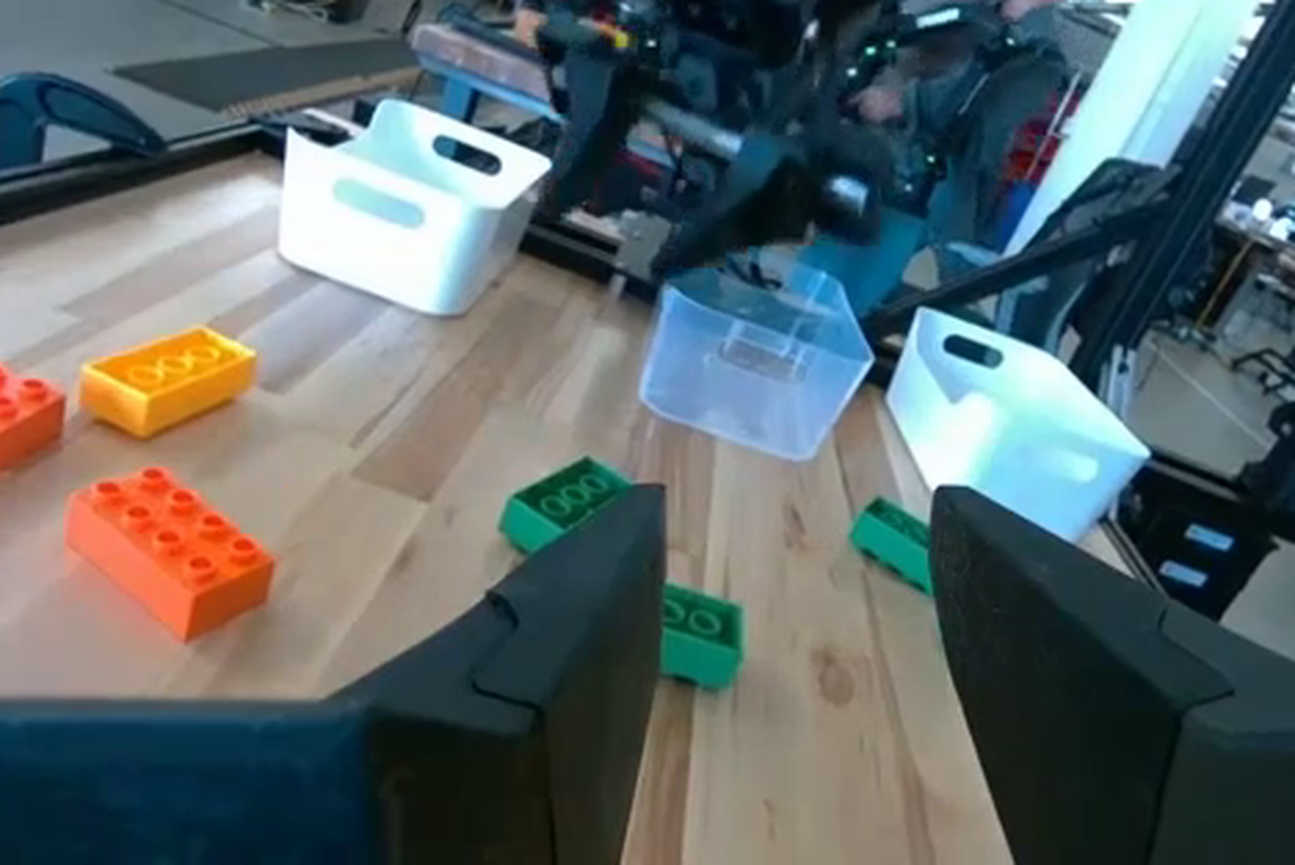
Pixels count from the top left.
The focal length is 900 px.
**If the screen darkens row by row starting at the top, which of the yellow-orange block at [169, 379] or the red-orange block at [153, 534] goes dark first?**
The yellow-orange block

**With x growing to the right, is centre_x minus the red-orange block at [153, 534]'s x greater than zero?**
Yes

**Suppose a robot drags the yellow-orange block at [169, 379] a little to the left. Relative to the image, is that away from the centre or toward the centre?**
Away from the centre

